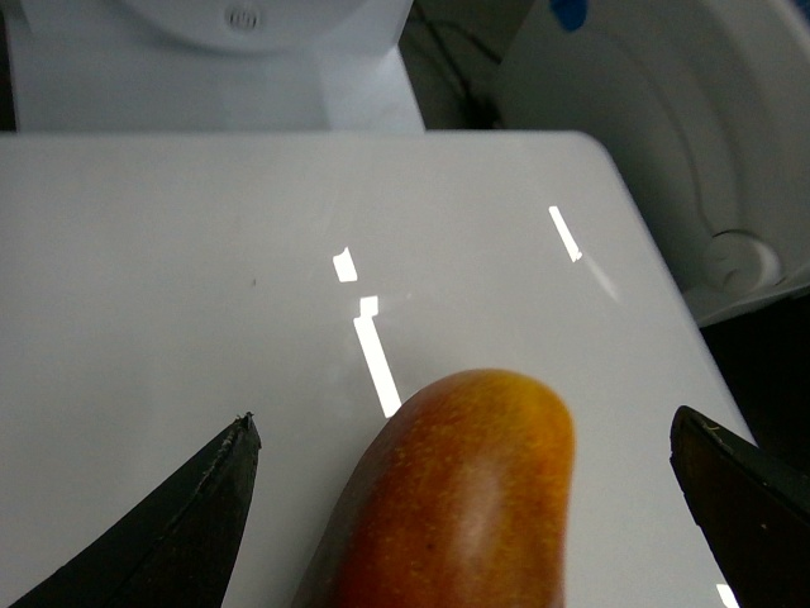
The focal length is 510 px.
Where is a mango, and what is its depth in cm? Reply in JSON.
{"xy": [448, 518], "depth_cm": 11.6}
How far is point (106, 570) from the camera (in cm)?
6.3
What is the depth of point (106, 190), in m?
0.19
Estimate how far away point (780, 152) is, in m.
0.22
